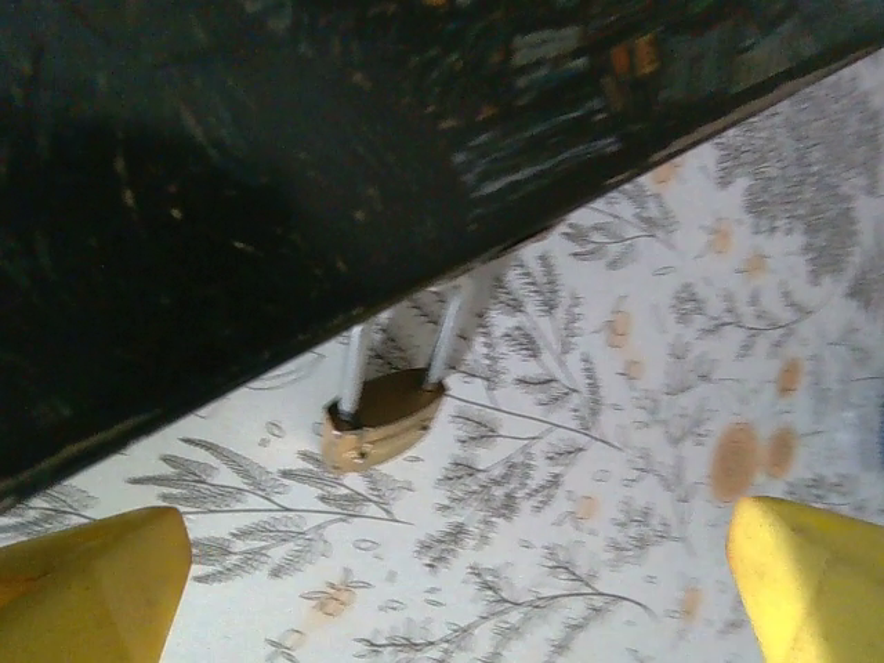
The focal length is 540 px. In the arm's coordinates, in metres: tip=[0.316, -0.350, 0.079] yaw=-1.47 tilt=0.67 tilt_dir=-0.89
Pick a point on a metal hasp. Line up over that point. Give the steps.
Metal hasp: at (381, 415)
Spot straight below the gripper: (337, 447)
Error right in the picture ≈ 0.012 m
Error up in the picture ≈ 0.008 m
Picture right, in the arm's axes = (cos(yaw), sin(yaw)) = (cos(-1.47), sin(-1.47)) = (0.101, -0.995)
Picture up, in the arm's axes = (-sin(yaw), cos(yaw)) = (0.995, 0.101)
Move = error right × picture right + error up × picture up = 0.012 × (0.101, -0.995) + 0.008 × (0.995, 0.101) = (0.009, -0.011) m
Target = tip + move = (0.316, -0.350) + (0.009, -0.011) = (0.325, -0.361) m
Length of the move = √(0.009² + (-0.011)²) = 0.014 m
Lined up before moving (within 0.02 m)? 0.014 < 0.02, so yes
